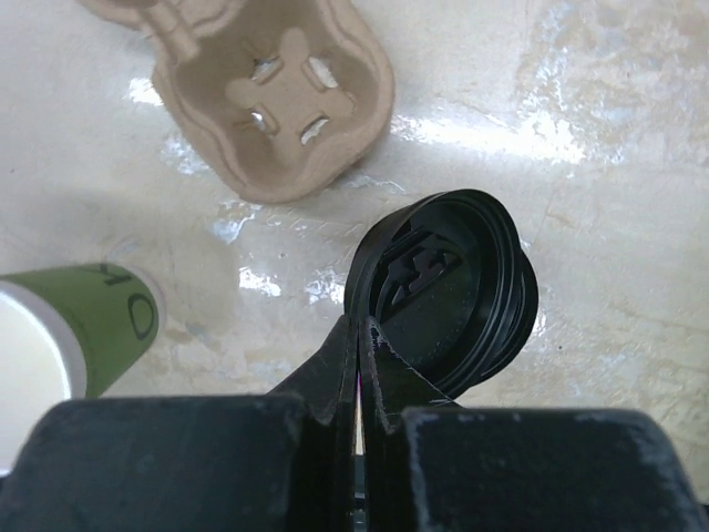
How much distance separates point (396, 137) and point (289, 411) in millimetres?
240

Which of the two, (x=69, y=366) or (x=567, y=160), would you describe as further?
(x=567, y=160)

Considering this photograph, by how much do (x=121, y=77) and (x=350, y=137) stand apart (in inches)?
5.98

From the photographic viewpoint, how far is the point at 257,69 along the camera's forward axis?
25.1 cm

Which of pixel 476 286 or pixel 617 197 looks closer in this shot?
pixel 476 286

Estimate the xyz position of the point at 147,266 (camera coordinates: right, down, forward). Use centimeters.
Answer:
(-13.9, -0.4, 27.9)

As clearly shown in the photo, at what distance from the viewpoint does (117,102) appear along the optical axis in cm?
26.0

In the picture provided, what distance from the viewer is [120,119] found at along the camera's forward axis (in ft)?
0.858

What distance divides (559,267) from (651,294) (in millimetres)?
60

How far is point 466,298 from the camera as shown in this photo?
17.3 cm

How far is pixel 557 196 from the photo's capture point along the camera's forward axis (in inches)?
10.15

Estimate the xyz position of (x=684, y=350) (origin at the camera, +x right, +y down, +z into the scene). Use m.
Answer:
(0.203, 0.049, 0.272)

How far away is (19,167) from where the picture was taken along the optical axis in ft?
0.887

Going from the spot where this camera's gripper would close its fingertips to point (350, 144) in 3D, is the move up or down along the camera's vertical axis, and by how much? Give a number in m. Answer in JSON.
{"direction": "up", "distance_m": 0.081}

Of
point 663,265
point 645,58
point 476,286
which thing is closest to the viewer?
point 476,286

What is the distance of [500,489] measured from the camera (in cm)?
3.0

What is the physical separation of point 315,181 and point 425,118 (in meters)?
0.081

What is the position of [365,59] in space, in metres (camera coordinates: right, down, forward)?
(0.001, -0.103, 0.210)

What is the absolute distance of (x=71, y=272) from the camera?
227 mm

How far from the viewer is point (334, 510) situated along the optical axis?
6.6 cm

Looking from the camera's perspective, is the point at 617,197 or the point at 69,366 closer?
the point at 69,366

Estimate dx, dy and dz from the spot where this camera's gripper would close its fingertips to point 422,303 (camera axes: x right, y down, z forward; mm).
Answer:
(23, -7, 12)

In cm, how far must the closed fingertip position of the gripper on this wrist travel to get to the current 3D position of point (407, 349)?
2.9

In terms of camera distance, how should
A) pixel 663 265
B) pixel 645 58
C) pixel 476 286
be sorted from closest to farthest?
pixel 476 286, pixel 645 58, pixel 663 265

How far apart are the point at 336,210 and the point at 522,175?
0.112m

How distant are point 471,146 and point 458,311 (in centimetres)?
12.4

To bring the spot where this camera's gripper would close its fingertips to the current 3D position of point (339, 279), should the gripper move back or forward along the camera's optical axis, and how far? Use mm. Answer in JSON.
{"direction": "forward", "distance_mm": 125}
